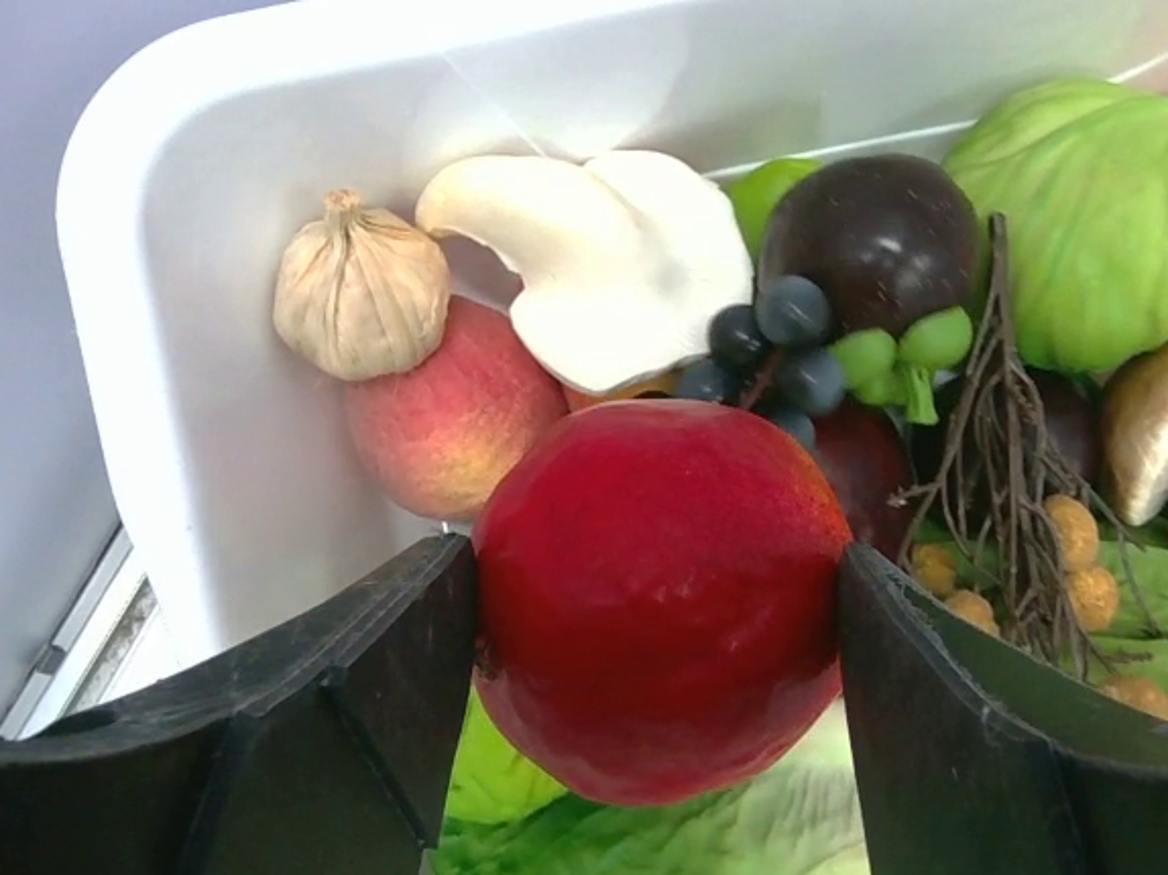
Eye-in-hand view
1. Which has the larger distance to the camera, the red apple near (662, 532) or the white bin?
The white bin.
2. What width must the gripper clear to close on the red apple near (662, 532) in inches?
2.2 inches.
